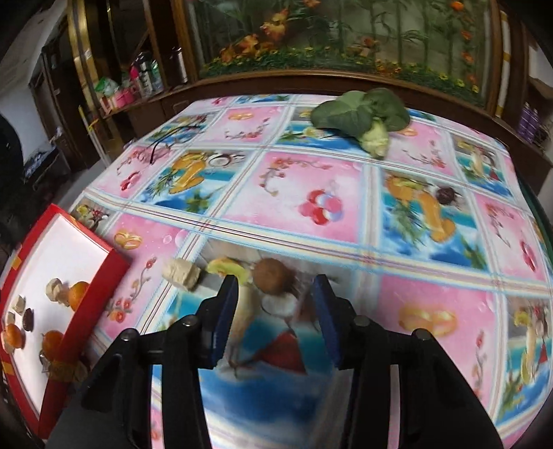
viewer distance to the brown round fruit located at (271, 276): 13.0 cm
viewer distance to the pale chunk located at (180, 274): 13.7 cm
viewer distance to the spot at (348, 250): 15.9 cm
viewer distance to the spot at (405, 147): 26.2 cm
viewer distance to the spot at (232, 354): 11.6 cm
viewer distance to the spot at (144, 348): 6.2 cm
more remote of the spot at (307, 149) and the spot at (124, 129): the spot at (124, 129)
